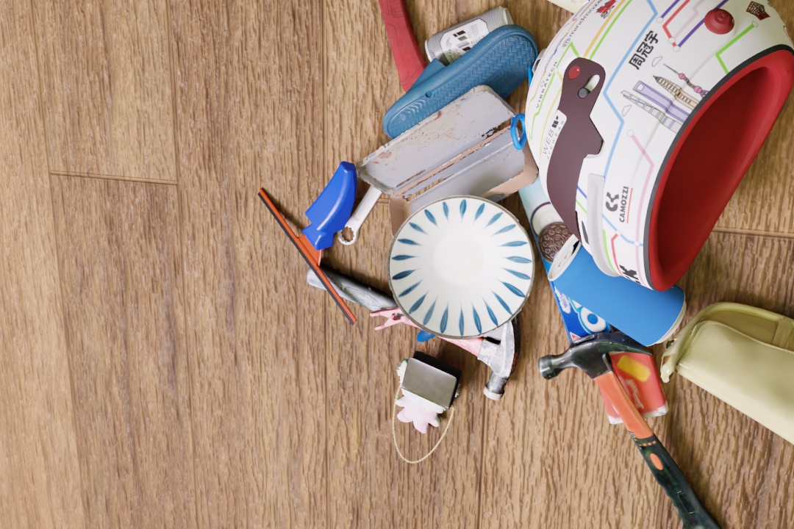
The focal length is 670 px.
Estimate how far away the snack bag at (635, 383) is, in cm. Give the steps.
Opposite edges: (620, 351), (620, 423)
Actual size across the view ~ 9.3 cm
Apparent size = 423 - 351 = 72 px
Distance = focal length * actual size / apparent size = 670 * 9.3 / 72 = 86.5 cm
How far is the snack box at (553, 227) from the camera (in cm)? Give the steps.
Opposite edges: (524, 187), (590, 334)
Actual size across the view ~ 20.2 cm
Apparent size = sqrt((590 - 524)**2 + (334 - 187)**2) = 161 px
Distance = focal length * actual size / apparent size = 670 * 20.2 / 161 = 84.1 cm
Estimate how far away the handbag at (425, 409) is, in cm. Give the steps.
Opposite edges: (431, 355), (417, 464)
Actual size across the view ~ 15.1 cm
Apparent size = sqrt((431 - 417)**2 + (464 - 355)**2) = 110 px
Distance = focal length * actual size / apparent size = 670 * 15.1 / 110 = 92.0 cm
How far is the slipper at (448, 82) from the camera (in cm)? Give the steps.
Opposite edges: (382, 124), (536, 45)
Actual size across the view ~ 21.3 cm
Apparent size = sqrt((536 - 382)**2 + (124 - 45)**2) = 173 px
Distance = focal length * actual size / apparent size = 670 * 21.3 / 173 = 82.5 cm
